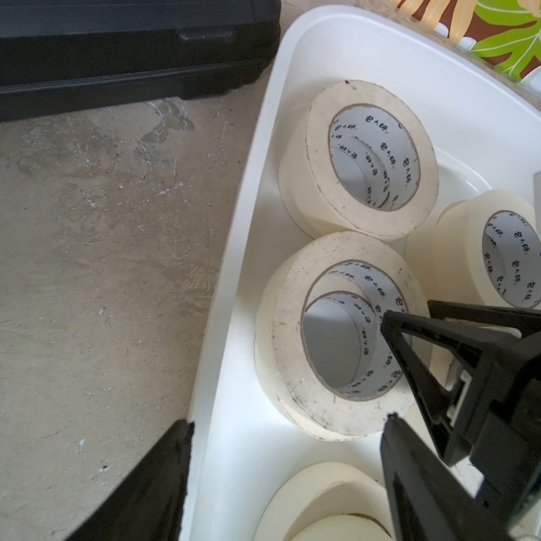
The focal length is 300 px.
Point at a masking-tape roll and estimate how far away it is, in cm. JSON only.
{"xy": [358, 166], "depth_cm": 30.8}
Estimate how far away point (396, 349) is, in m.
0.19
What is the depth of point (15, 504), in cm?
17.4
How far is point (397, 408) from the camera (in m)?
0.19
